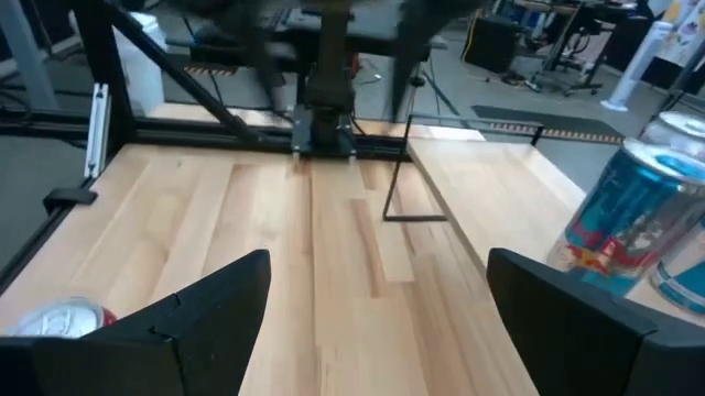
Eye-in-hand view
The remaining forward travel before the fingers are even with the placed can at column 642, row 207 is 3.5 inches.
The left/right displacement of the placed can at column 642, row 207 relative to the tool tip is 6.1 inches to the right.
